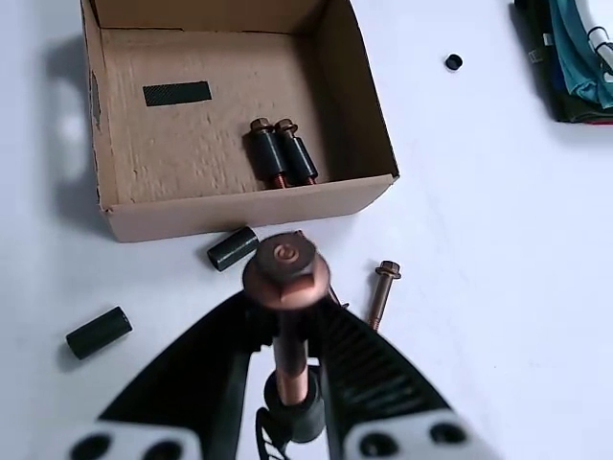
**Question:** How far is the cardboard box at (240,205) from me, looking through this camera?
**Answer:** It's 27.0 cm away.

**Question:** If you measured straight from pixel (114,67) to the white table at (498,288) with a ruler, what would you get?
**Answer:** Around 35.6 cm.

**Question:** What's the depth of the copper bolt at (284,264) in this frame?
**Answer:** Its depth is about 11.1 cm.

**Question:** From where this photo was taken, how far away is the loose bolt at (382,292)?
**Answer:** Looks like 32.4 cm.

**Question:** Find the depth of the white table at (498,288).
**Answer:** Somewhere near 36.5 cm.

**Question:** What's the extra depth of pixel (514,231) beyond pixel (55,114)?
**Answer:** Around 7.8 cm deeper.

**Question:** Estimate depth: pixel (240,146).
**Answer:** The camera is 34.1 cm from pixel (240,146).

